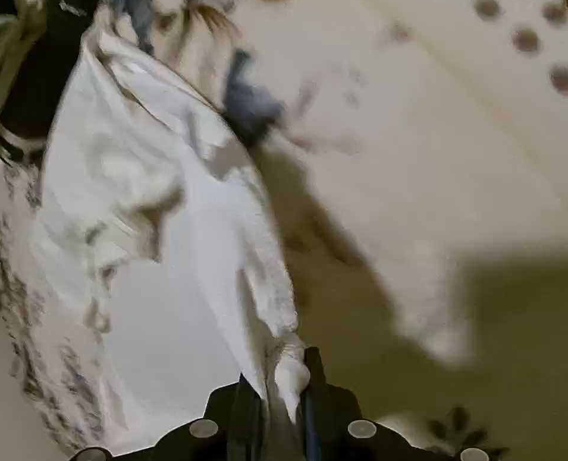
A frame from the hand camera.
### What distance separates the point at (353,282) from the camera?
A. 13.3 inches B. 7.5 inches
B.

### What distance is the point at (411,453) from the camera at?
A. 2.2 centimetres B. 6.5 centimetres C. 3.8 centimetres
B.

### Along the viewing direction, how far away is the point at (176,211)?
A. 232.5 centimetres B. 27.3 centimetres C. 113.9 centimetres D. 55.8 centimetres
B.

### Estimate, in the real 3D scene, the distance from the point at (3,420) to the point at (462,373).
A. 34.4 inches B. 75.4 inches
B.

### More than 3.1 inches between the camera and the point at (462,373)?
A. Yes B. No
A.

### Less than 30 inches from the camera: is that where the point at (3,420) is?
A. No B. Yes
A.

